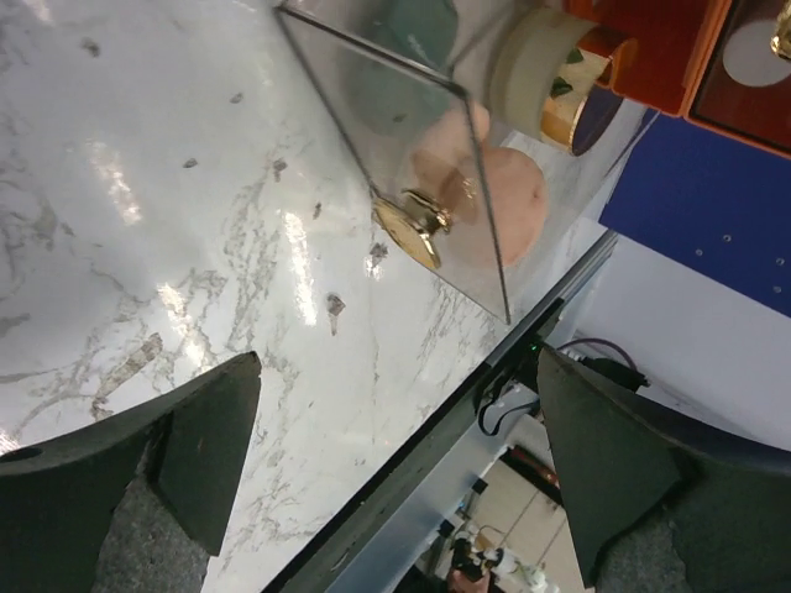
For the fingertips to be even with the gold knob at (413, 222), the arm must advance 4.8 centimeters.
